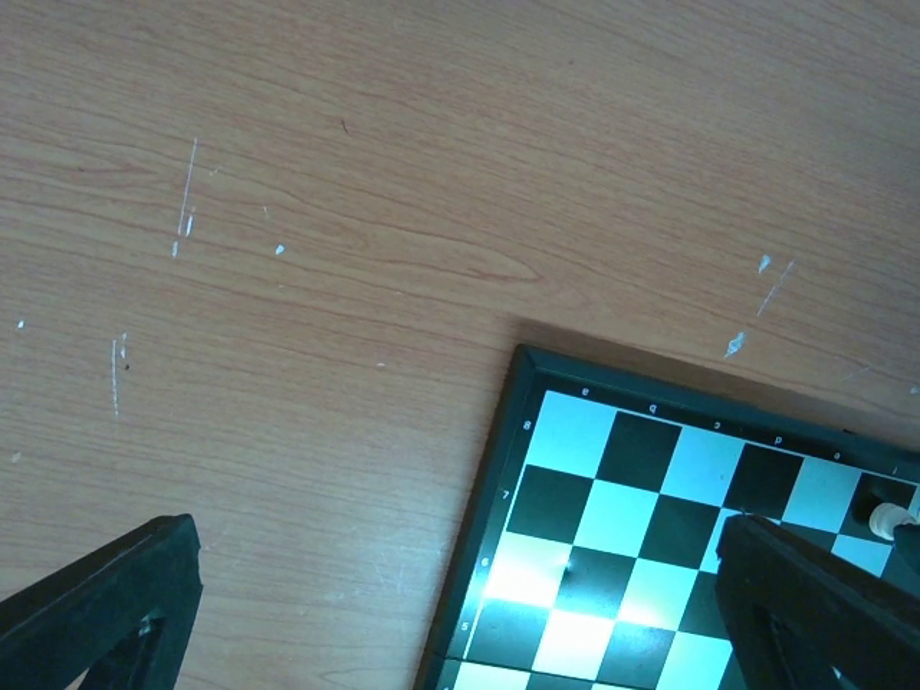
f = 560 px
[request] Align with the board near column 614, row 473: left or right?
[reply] Right.
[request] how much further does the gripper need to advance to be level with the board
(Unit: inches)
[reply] 4.9 in.
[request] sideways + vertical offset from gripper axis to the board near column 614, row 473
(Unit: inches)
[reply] 2.7 in to the right; 3.1 in down.
